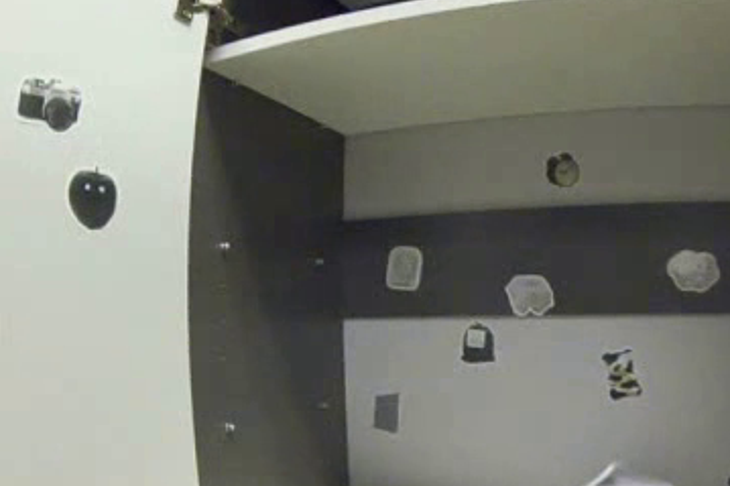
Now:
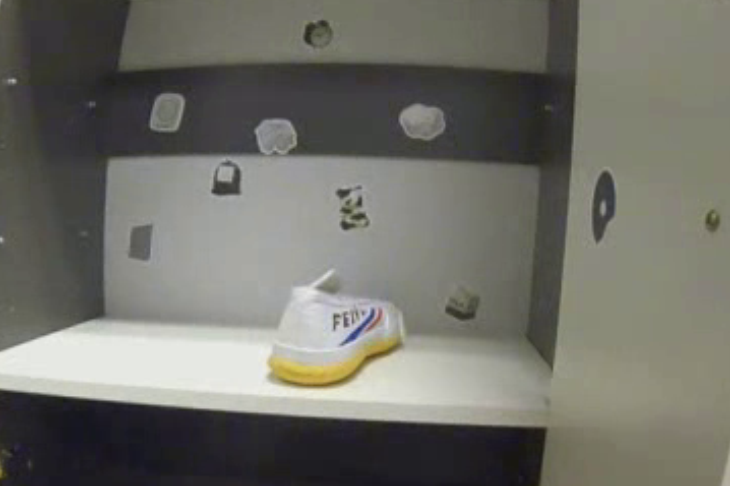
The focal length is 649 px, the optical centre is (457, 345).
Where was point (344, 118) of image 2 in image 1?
[605, 272]
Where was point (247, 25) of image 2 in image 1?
[481, 163]
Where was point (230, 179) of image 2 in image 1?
[482, 344]
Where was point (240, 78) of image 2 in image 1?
[481, 226]
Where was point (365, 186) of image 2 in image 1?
[634, 348]
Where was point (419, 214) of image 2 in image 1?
[697, 377]
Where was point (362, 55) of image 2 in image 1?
[615, 194]
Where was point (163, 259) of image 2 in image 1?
[413, 431]
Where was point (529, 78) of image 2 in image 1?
out of view
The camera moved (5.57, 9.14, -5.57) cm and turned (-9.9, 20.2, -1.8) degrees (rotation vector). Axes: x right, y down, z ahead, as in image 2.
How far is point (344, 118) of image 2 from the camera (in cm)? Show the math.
In image 1: (605, 272)
Lens distortion: too large to triangulate
Estimated depth ≈ 66.5 cm
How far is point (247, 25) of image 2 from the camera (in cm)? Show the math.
In image 1: (481, 163)
Lens distortion: too large to triangulate
Estimated depth ≈ 63.1 cm
